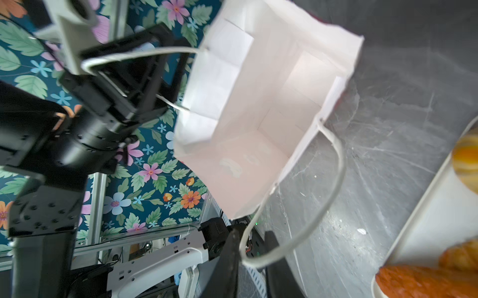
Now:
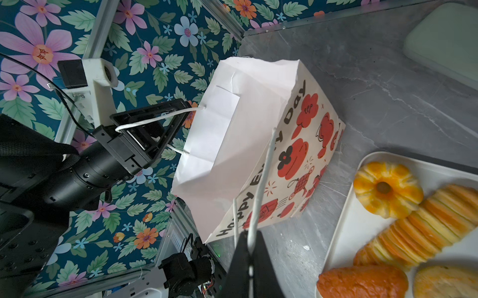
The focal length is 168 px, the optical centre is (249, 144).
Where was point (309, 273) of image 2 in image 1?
[364, 261]
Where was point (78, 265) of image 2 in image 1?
[139, 217]
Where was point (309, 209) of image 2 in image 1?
[369, 186]
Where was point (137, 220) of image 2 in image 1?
[181, 184]
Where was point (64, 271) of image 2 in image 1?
[129, 220]
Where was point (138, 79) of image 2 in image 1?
hidden
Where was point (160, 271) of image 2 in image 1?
[200, 233]
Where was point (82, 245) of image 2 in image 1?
[139, 201]
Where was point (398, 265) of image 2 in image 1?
out of view
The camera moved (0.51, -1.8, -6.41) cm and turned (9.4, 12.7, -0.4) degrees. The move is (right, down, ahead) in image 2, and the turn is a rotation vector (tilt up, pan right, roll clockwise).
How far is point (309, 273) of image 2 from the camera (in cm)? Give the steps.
Match in image 1: (364, 261)
Lens distortion: small, but non-square pixels can throw off triangulation
Depth ≈ 35.0 cm
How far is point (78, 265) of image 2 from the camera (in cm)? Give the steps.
Match in image 1: (139, 217)
Lens distortion: small, but non-square pixels can throw off triangulation
Depth ≈ 55.6 cm
